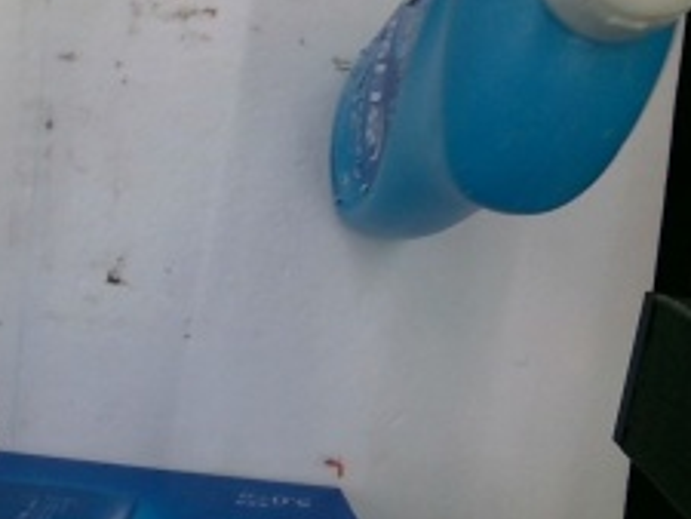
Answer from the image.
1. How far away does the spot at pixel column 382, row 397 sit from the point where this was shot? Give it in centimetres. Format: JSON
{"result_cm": 31.9}
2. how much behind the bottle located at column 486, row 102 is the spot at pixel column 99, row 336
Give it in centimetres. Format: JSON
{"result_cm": 13.0}
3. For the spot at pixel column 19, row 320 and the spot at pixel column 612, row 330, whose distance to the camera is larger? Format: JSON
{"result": "spot at pixel column 612, row 330"}
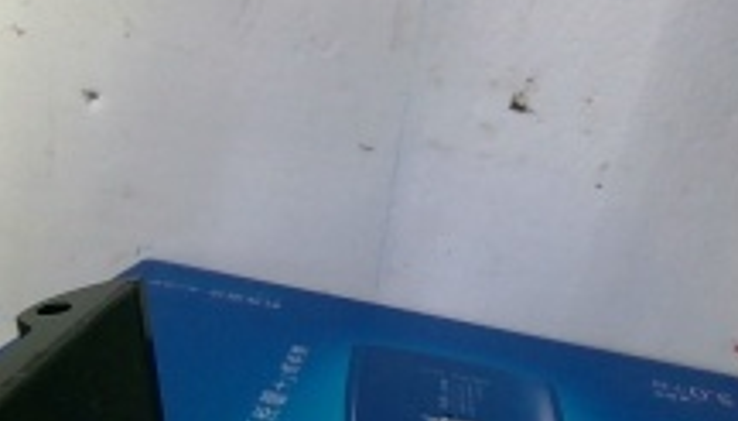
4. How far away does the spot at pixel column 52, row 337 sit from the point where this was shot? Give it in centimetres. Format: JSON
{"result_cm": 8.0}
